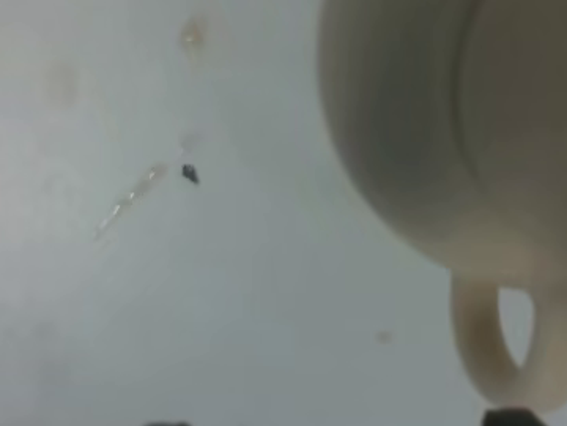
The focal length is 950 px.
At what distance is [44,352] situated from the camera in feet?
0.79

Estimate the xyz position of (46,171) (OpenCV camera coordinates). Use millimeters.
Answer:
(-55, -10, 223)

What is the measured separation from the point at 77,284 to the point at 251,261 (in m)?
0.04

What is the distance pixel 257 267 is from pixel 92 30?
0.07 metres

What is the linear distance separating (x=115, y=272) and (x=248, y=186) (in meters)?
0.04

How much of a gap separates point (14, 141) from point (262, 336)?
0.07 m

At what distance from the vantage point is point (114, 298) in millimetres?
233

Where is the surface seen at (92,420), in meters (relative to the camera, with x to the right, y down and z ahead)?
(-0.049, 0.054, 0.246)

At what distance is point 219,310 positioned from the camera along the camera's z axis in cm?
23.2

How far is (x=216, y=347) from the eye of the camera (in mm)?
235

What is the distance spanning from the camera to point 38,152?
0.22 meters

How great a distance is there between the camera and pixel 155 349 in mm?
236

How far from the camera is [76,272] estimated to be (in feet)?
0.76

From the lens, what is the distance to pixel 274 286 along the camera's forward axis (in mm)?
229

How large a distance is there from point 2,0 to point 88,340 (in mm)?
84

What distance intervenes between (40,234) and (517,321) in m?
0.12

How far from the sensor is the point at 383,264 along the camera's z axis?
22.6cm

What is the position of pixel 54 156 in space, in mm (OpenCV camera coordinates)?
(-53, -13, 222)
